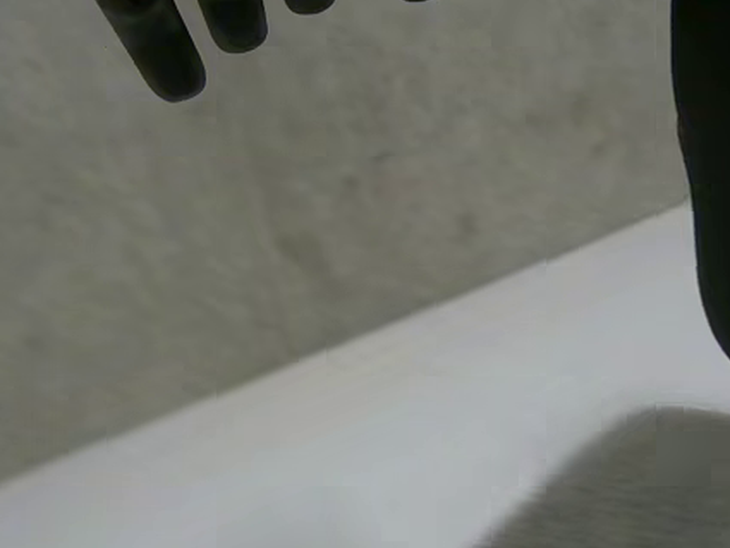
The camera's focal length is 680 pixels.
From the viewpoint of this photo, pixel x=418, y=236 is 28.0 inches away.
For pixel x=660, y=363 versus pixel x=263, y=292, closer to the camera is pixel x=660, y=363.
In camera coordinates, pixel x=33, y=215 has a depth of 22.9 inches.
